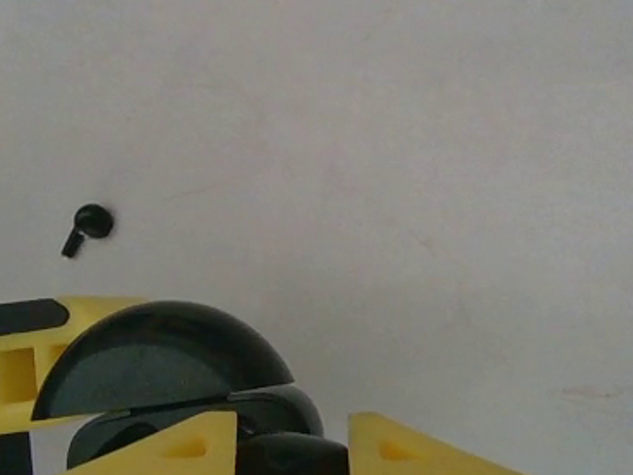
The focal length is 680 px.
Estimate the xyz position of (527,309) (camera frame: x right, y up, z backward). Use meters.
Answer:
(0.067, -0.023, -0.219)

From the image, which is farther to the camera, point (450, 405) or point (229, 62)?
point (229, 62)

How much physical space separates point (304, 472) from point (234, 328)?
0.040 m

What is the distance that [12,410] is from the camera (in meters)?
0.134

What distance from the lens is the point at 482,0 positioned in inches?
9.03

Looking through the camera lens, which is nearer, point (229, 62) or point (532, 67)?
point (532, 67)

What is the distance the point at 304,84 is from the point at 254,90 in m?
0.023

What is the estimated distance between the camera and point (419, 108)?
0.780 feet

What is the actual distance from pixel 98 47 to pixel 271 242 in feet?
0.437

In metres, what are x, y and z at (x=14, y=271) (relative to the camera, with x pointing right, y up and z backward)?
(-0.149, -0.017, -0.327)

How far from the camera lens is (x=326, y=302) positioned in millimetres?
250

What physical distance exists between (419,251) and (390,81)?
62mm

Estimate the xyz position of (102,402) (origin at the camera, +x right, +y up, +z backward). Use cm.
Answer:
(-3.6, -2.8, -11.2)

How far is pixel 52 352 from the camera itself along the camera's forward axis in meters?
0.135

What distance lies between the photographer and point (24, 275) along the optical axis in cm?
32.3

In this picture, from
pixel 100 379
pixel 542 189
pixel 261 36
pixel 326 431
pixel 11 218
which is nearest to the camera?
pixel 100 379

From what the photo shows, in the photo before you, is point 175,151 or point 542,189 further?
point 175,151

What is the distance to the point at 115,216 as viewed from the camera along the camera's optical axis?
29.8 cm

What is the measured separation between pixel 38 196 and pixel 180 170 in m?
0.087

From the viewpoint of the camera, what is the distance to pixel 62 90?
318 mm

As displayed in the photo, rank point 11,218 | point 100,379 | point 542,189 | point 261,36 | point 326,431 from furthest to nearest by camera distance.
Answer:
point 11,218
point 261,36
point 326,431
point 542,189
point 100,379

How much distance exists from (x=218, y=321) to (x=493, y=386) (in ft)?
0.437

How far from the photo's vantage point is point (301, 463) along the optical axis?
82 mm
